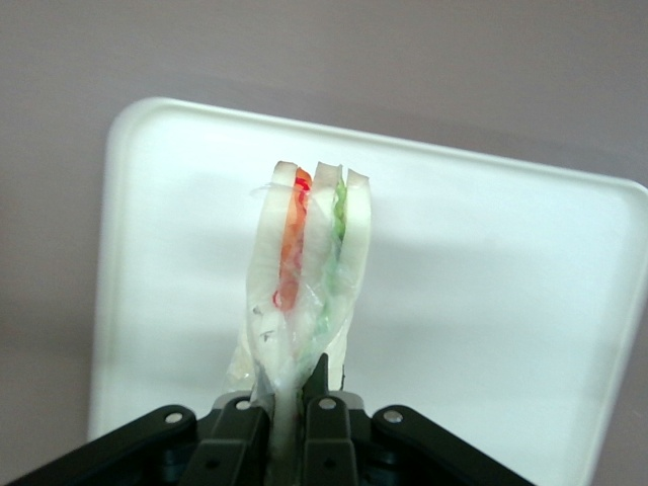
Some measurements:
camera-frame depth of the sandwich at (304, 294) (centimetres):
14
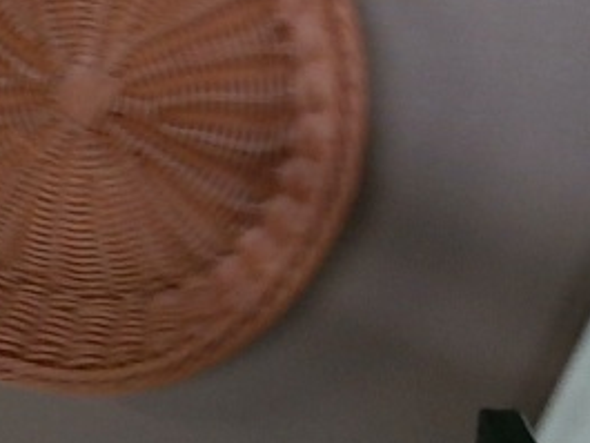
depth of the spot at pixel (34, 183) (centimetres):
46
